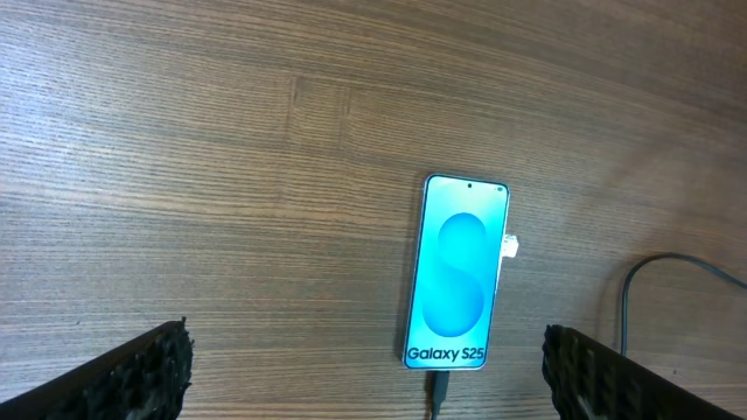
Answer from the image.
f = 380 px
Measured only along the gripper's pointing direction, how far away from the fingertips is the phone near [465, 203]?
18.5 cm.
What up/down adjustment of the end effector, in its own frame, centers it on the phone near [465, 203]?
4.6 cm down.
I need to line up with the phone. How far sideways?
6.8 cm to the right.
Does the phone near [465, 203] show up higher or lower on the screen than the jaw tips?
Higher.
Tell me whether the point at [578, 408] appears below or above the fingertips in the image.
Below.
